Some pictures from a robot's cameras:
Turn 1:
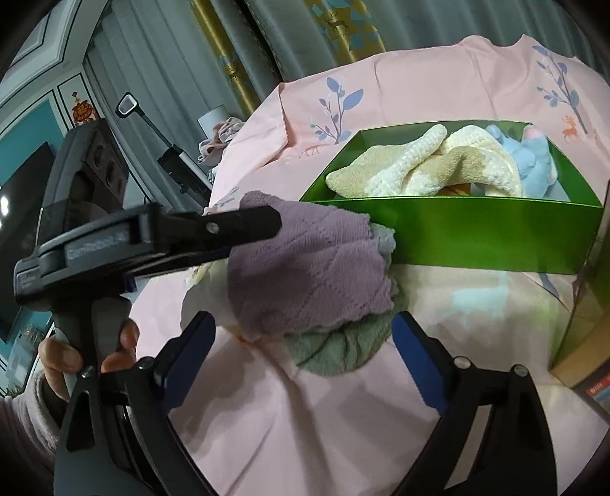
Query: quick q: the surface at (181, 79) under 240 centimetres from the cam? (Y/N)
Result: Y
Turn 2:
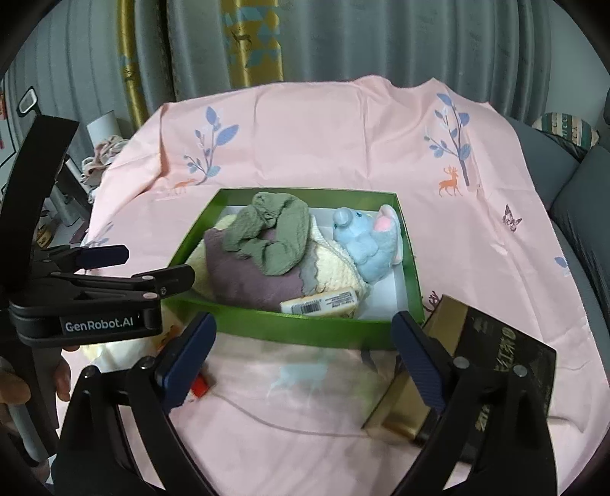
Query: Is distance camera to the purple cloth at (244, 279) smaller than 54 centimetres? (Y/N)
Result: Y
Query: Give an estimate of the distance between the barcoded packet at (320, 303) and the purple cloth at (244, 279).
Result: The distance is about 8.3 centimetres.
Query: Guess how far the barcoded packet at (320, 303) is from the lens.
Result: Somewhere near 21.2 centimetres.
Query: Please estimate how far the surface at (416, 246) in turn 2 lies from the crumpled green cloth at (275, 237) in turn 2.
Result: It's about 21.8 centimetres.
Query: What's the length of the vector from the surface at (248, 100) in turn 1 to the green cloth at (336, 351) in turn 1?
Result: ~121.3 centimetres
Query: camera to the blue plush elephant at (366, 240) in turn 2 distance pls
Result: Looks like 25.4 centimetres.
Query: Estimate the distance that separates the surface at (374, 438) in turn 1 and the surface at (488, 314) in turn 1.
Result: Somewhere around 11.6 centimetres.
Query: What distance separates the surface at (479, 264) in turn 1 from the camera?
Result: Somewhere near 15.5 centimetres.
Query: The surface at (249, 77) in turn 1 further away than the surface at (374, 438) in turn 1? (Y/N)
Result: Y
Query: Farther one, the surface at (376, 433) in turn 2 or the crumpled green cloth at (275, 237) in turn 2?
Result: The crumpled green cloth at (275, 237) in turn 2 is further.
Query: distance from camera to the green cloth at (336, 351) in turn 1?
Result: Close to 14.0 centimetres.
